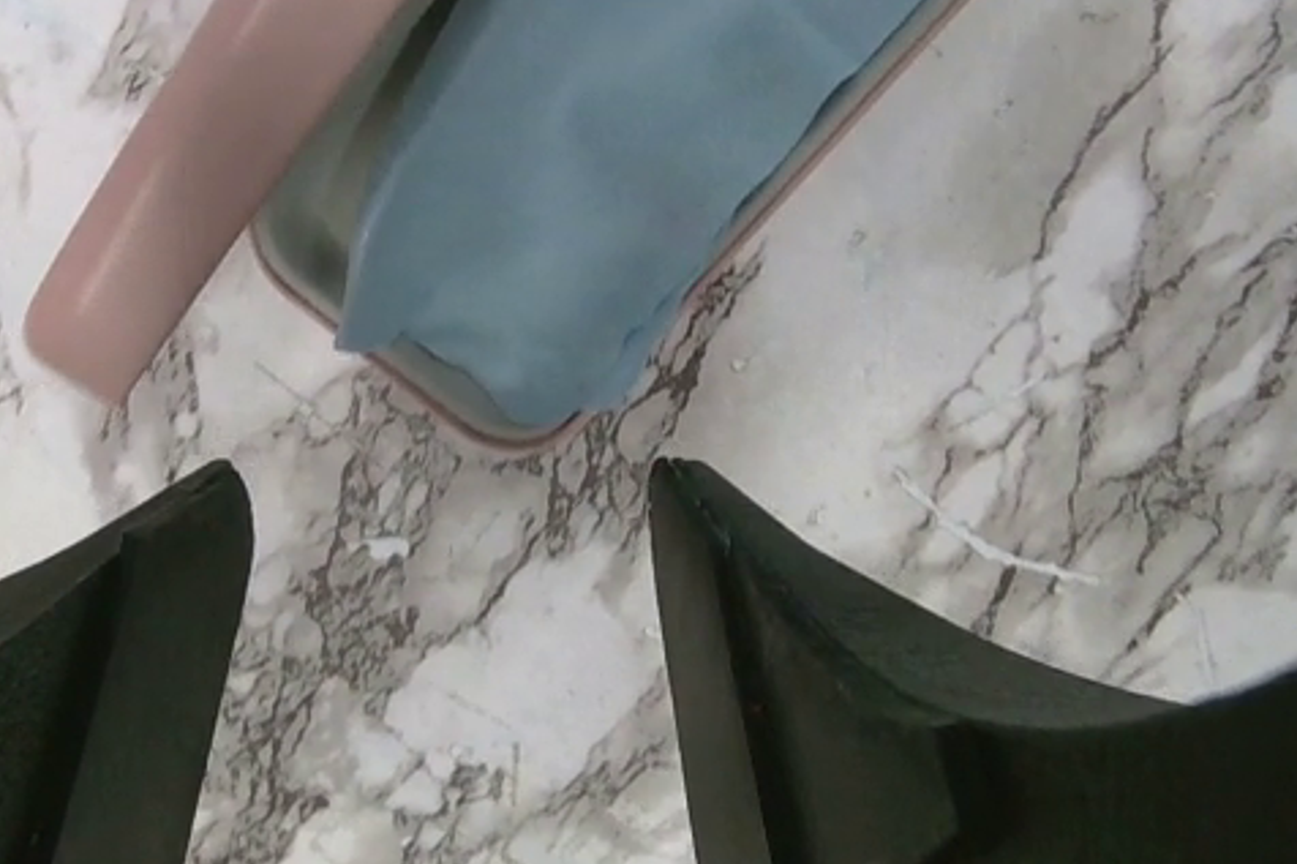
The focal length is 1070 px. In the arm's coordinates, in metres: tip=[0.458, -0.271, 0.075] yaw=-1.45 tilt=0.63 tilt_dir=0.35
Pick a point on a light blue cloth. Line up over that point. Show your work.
Light blue cloth: at (709, 9)
Where the gripper would land: (499, 387)
Offset right in the picture ≈ 0.034 m
Offset up in the picture ≈ 0.064 m
Picture right, in the arm's axes = (cos(yaw), sin(yaw)) = (cos(-1.45), sin(-1.45)) = (0.121, -0.993)
Picture up, in the arm's axes = (-sin(yaw), cos(yaw)) = (0.993, 0.121)
Move = offset right × picture right + offset up × picture up = 0.034 × (0.121, -0.993) + 0.064 × (0.993, 0.121) = (0.068, -0.026) m
New position = tip + move = (0.458, -0.271) + (0.068, -0.026) = (0.526, -0.297) m
Distance to move = √(0.068² + (-0.026)²) = 0.073 m
Already lined up (within 0.02 m)? 0.073 ≥ 0.02, so no
